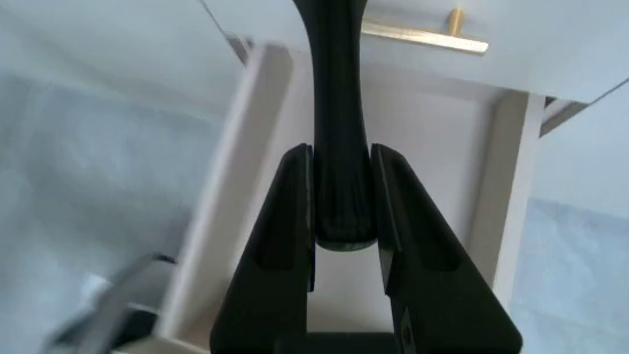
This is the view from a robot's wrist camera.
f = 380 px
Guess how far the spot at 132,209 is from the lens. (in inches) Approximately 38.9 inches.
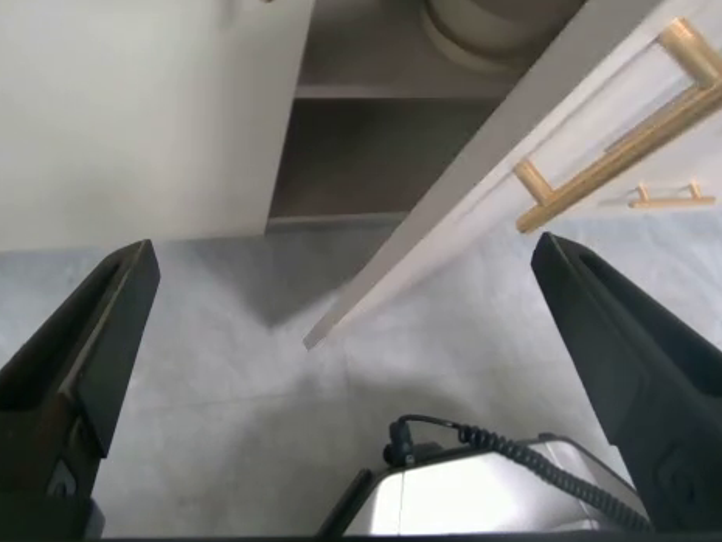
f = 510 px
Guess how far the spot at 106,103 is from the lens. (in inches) Approximately 15.0 inches.
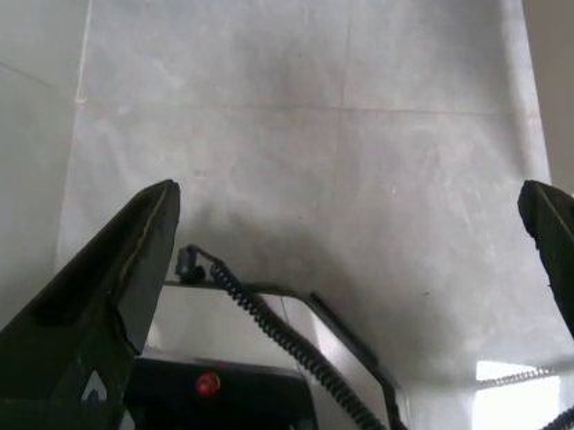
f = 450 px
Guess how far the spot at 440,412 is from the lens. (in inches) Approximately 28.3 inches.
